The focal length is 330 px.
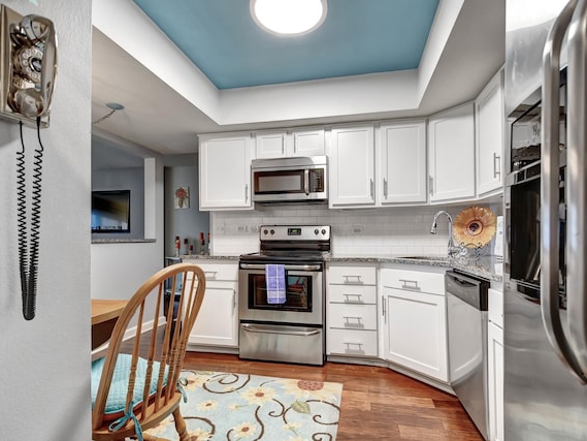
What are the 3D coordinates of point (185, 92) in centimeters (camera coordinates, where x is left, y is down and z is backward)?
(80, -94, -247)

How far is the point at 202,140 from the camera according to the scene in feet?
11.0

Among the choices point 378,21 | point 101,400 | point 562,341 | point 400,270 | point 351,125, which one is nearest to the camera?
point 562,341

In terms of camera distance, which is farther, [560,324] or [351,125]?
[351,125]

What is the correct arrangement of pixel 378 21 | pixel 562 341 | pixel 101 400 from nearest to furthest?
pixel 562 341
pixel 101 400
pixel 378 21

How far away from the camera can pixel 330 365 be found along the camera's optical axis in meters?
2.72

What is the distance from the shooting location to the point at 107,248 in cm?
333

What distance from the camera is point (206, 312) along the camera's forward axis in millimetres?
3005

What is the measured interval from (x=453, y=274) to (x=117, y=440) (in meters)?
1.88

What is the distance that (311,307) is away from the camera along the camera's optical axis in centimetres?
275

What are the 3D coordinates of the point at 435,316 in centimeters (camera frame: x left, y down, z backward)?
(-97, 65, -224)

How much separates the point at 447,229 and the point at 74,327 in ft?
9.94

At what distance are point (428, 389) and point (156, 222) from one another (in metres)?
3.43

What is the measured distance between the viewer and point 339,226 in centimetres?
332

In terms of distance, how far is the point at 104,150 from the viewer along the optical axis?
4479mm

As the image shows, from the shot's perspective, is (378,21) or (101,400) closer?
(101,400)

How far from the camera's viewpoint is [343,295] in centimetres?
275

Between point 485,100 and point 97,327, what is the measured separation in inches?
102

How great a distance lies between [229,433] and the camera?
1774 mm

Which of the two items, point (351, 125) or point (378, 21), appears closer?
point (378, 21)

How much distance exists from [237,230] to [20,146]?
3.05 meters

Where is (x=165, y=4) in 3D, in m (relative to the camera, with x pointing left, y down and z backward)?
(0.73, -1.23, -1.91)

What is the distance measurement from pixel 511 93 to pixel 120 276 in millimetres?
3651
